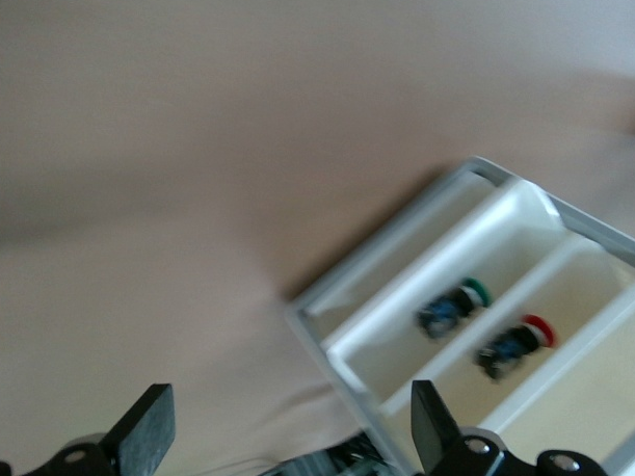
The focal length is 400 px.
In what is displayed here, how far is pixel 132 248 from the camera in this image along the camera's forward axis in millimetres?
307

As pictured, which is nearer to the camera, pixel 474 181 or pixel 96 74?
pixel 96 74

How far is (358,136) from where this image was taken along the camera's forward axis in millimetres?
360

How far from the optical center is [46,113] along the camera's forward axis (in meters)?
0.228

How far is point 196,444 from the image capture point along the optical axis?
522 millimetres

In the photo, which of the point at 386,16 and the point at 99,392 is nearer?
the point at 386,16

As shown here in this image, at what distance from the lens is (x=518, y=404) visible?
0.331 metres

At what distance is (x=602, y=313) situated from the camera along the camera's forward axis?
0.327 metres

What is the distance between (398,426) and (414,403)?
0.244 meters

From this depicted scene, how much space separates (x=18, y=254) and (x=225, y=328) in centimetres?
20.3

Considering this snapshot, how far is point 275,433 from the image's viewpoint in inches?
24.68

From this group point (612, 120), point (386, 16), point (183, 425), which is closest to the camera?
point (386, 16)

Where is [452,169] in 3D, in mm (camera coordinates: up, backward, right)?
(77, -456, 153)

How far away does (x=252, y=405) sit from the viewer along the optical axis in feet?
1.770

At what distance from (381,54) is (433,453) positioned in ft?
0.966

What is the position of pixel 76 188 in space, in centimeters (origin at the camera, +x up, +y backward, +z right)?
(3.2, -26.0, -15.6)

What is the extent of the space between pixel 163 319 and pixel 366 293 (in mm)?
199

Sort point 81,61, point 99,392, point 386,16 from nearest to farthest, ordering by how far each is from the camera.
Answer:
point 81,61 < point 386,16 < point 99,392

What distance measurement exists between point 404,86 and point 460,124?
102 millimetres

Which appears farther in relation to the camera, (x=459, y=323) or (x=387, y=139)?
(x=459, y=323)

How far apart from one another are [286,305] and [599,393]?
1.013 feet

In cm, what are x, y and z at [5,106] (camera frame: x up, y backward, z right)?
(7.1, -21.7, -16.8)

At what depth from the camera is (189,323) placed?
0.387 m
